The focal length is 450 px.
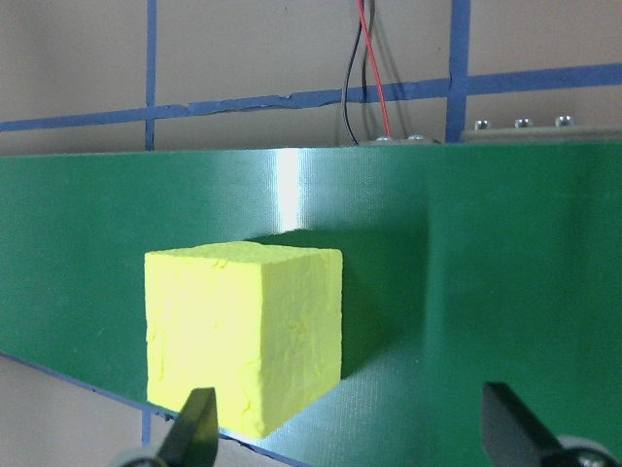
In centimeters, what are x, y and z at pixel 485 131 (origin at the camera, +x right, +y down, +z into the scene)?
(8.9, -5.2, 23.3)

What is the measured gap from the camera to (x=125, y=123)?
1.214 feet

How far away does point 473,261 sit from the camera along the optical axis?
17.5 centimetres

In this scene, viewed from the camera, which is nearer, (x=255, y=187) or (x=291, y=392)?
(x=291, y=392)

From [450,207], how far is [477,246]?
0.02 metres

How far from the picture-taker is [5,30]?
1.482ft

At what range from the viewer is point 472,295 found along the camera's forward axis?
175 mm

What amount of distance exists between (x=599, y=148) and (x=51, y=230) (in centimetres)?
31.7

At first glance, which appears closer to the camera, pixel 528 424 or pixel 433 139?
pixel 528 424

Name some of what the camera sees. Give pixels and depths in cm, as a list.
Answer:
- yellow foam block [244,336]: 15.8 cm

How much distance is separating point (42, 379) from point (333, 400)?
14.82 inches

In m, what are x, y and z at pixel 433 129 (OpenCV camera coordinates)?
(0.066, -0.057, 0.250)

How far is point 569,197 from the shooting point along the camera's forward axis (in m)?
0.16

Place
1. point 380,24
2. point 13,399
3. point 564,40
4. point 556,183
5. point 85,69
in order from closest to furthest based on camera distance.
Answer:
point 556,183 < point 564,40 < point 380,24 < point 85,69 < point 13,399

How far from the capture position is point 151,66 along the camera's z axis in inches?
13.92

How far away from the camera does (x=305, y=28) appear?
0.29 metres

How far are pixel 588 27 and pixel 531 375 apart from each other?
6.49 inches

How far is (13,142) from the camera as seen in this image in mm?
453
